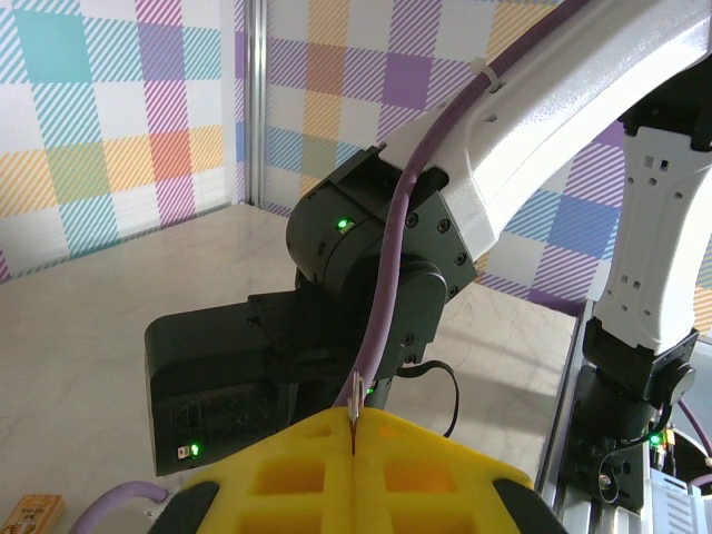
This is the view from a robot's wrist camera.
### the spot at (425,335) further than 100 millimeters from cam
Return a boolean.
True

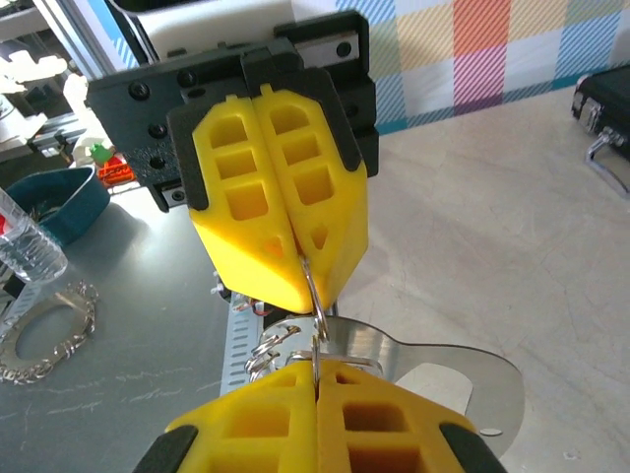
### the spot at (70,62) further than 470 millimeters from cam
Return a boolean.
True

